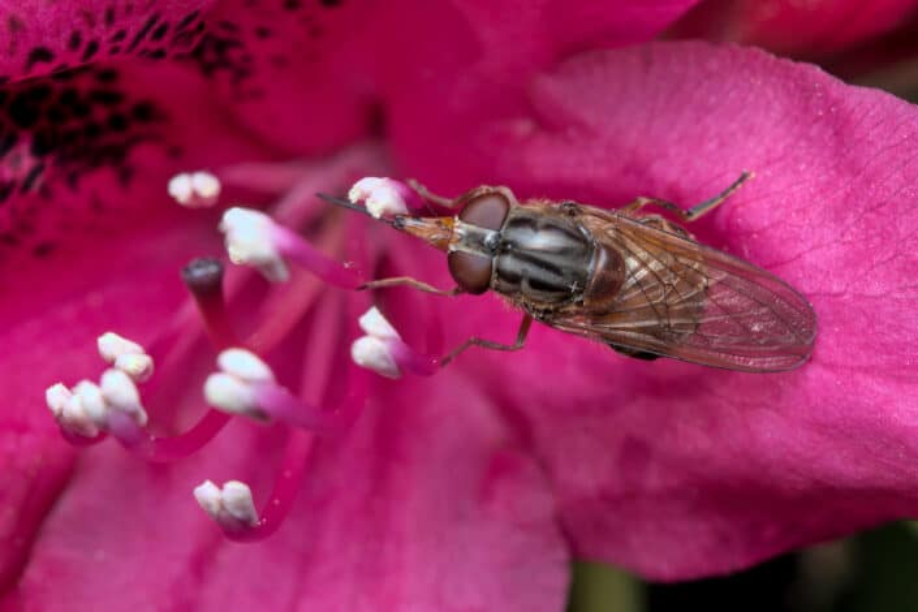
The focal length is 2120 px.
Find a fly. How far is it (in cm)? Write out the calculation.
Location: (613, 278)
Edge pixels: (324, 195), (813, 328)
Apparent size = √((813 - 324)² + (328 - 195)²) = 507 px
Real size ≈ 1.2 cm
Distance from the camera = focal length × real size / apparent size = 2120 × 1.2 / 507 = 5.0 cm
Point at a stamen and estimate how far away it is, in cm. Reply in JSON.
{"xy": [278, 248], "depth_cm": 4.9}
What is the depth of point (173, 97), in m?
0.055
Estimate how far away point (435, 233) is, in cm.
5.0
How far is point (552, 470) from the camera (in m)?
0.054
